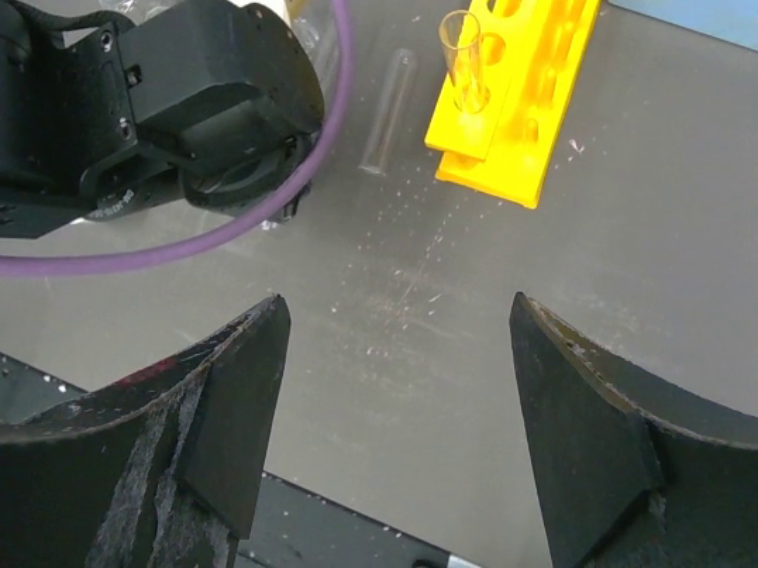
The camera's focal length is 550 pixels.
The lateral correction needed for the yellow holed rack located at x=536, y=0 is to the right.
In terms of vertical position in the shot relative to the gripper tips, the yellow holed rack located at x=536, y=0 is further up.
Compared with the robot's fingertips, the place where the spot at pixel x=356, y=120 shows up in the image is higher.
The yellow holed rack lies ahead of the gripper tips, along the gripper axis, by 24 centimeters.
